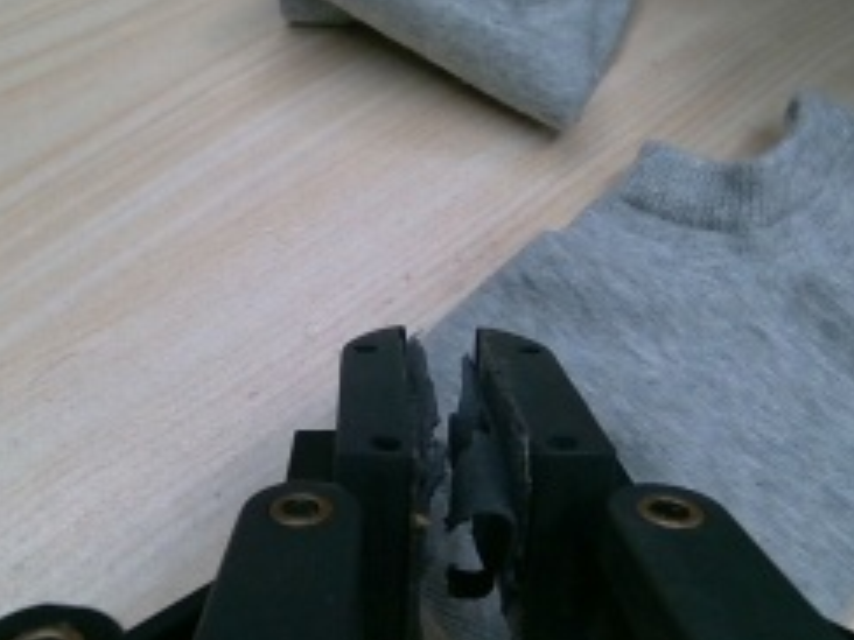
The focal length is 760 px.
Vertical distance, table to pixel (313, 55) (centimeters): 0.0
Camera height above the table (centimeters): 12.2
